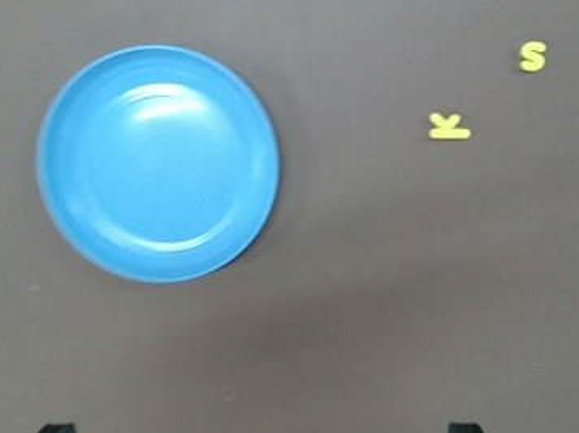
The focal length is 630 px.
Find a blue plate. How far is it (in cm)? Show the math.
Pixel: (157, 149)
Endpoints: (38, 163), (278, 163)
Apparent size = 278 - 38 = 240 px
Physical size ≈ 20.0 cm
Depth = focal length · physical size / apparent size = 630 · 20.0 / 240 = 52.5 cm
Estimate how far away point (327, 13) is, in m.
0.525
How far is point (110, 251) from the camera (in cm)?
54.0
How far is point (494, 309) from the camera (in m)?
0.566
